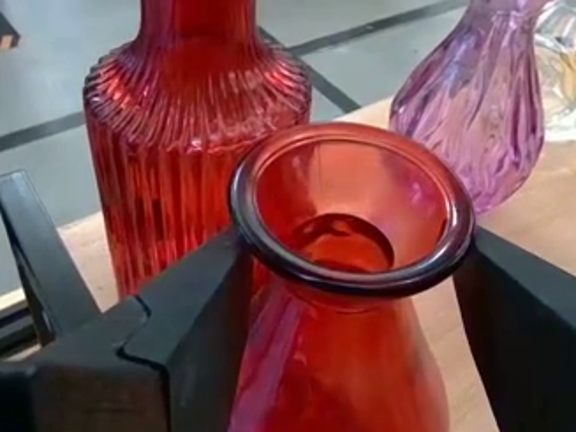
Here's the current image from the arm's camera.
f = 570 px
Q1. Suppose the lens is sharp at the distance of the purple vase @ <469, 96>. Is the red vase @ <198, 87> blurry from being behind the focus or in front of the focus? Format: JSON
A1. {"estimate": "in front of the focus"}

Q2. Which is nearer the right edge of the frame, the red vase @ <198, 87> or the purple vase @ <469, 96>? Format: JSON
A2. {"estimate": "the purple vase"}

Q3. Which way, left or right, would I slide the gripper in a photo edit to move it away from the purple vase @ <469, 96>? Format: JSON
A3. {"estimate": "left"}

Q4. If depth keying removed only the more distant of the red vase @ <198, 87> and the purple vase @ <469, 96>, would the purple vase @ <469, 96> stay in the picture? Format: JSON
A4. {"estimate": "no"}

